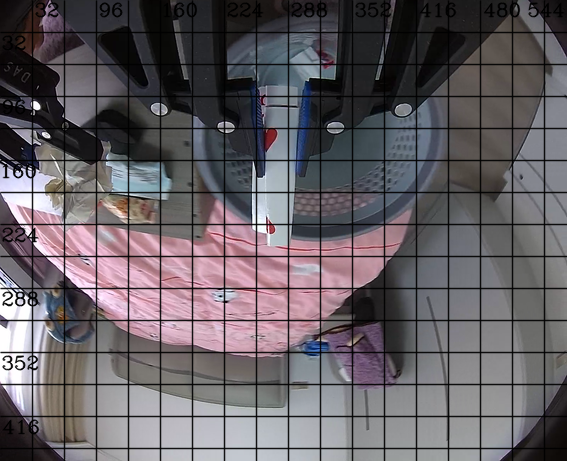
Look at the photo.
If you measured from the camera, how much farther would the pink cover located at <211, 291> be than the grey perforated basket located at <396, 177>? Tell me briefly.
0.383 metres more distance.
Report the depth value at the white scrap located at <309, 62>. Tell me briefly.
That's 0.320 metres.
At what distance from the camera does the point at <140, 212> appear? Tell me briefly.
Maybe 0.243 metres.
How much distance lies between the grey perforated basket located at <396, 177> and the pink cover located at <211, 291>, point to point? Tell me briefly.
Looks like 0.606 metres.
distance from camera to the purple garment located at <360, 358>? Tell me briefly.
Around 1.067 metres.
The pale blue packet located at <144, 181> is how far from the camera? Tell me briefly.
Roughly 0.213 metres from the viewpoint.
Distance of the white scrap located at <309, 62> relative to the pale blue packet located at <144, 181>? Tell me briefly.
~0.332 metres
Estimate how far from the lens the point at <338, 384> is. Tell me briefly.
Approximately 1.866 metres.
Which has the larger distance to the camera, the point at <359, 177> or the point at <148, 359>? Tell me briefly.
I think the point at <148, 359>.
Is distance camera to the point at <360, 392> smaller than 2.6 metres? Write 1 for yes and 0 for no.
1
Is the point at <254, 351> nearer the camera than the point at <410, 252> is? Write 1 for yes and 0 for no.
0
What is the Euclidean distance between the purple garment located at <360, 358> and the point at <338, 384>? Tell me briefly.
About 1.299 metres, straight-line.
